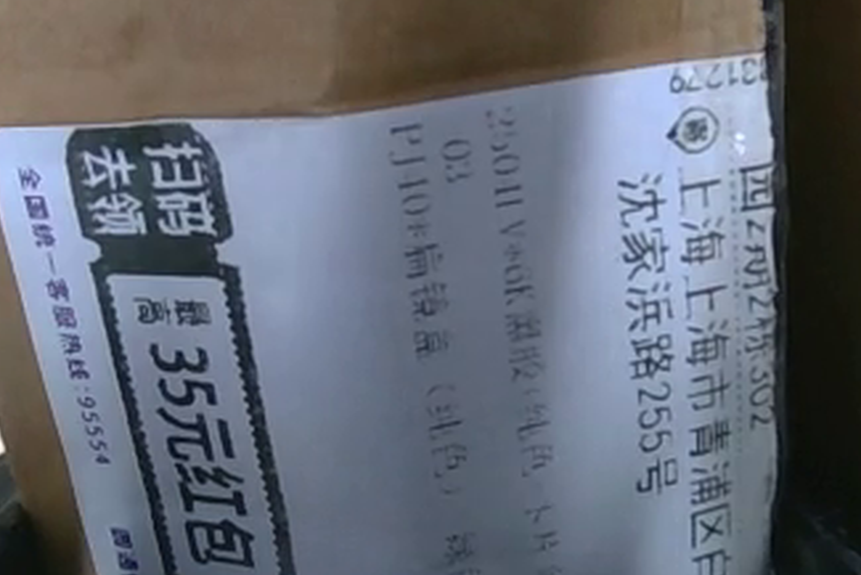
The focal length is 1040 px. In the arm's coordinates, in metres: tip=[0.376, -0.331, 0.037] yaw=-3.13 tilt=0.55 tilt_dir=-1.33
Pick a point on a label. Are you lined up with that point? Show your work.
Label: at (409, 377)
Going straight down, the gripper lands at: (426, 390)
Gap right in the image ≈ 0.010 m
Gap up in the image ≈ 0.035 m
Image right, in the arm's axes = (cos(yaw), sin(yaw)) = (cos(-3.13), sin(-3.13)) = (-1.000, -0.012)
Image up, in the arm's axes = (-sin(yaw), cos(yaw)) = (0.012, -1.000)
Move = gap right * image right + gap up * image up = 0.010 * (-1.000, -0.012) + 0.035 * (0.012, -1.000) = (-0.010, -0.035) m
New position = tip + move = (0.376, -0.331) + (-0.010, -0.035) = (0.366, -0.366) m
Distance to move = sqrt((-0.010)^2 + (-0.035)^2) = 0.036 m
Lined up (within 0.02 m)? 0.036 >= 0.02, so no
